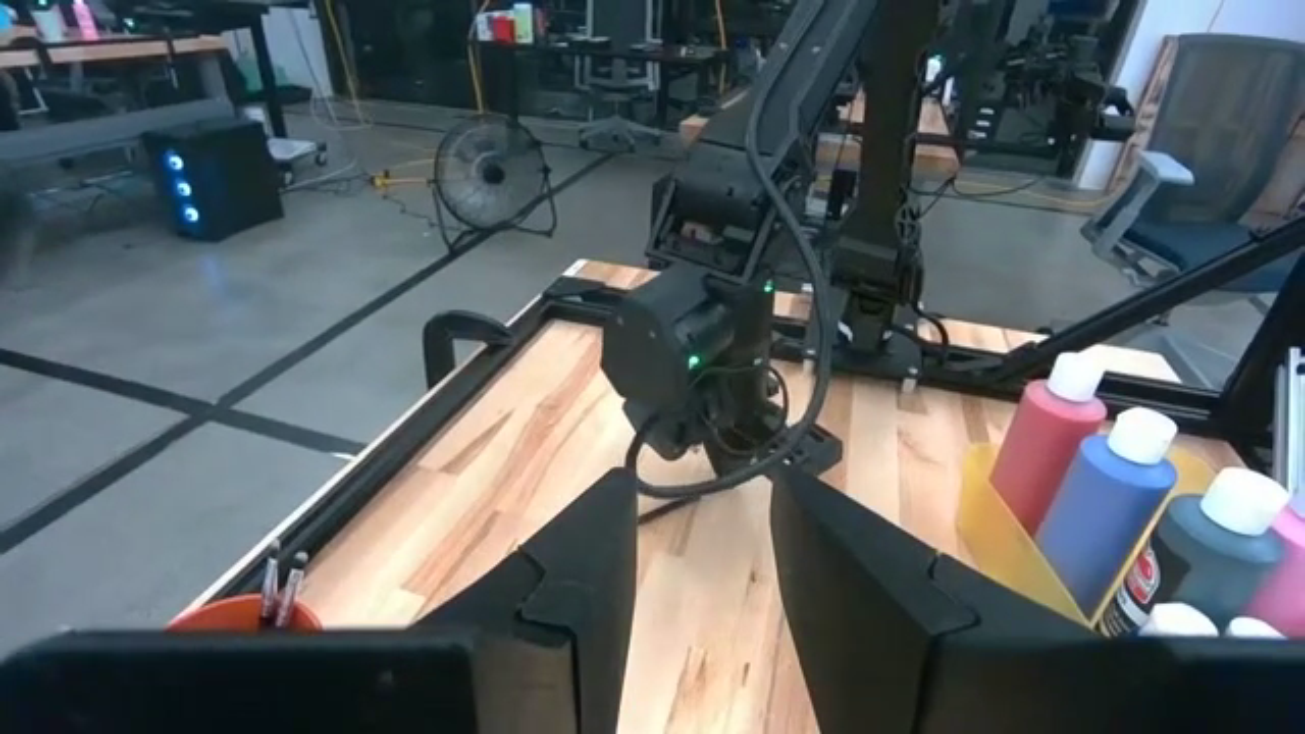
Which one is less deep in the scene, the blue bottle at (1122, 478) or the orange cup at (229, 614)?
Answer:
The orange cup
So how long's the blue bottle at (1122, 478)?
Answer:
112 mm
